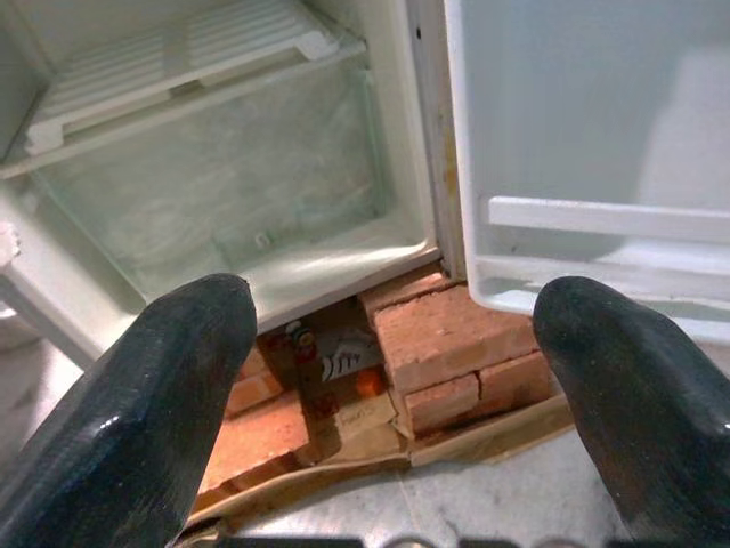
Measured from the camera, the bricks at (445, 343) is 21.3 in away.
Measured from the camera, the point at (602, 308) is 3.2 in away.
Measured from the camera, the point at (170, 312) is 2.9 in away.
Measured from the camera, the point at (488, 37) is 11.7 in away.
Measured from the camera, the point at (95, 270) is 20.8 in away.
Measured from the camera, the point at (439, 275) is 23.8 in away.
